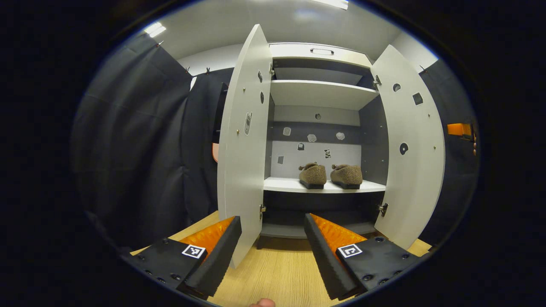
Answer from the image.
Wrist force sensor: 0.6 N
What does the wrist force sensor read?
The wrist force sensor reads 0.6 N.
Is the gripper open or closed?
It is open.
Give the 3D distance separating the white shoe cabinet at pixel (320, 91) and the surface at (335, 209).
about 68 cm
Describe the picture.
A fisheye view shows a gripper with black and orange fingers in front of an open white cabinet with a pair of brown shoes on a shelf.
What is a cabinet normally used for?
It is used for storing things on shelves behind doors.
which of the white shoe cabinet at pixel (320, 91) and the surface at (390, 154) does the camera see from farther away
the white shoe cabinet at pixel (320, 91)
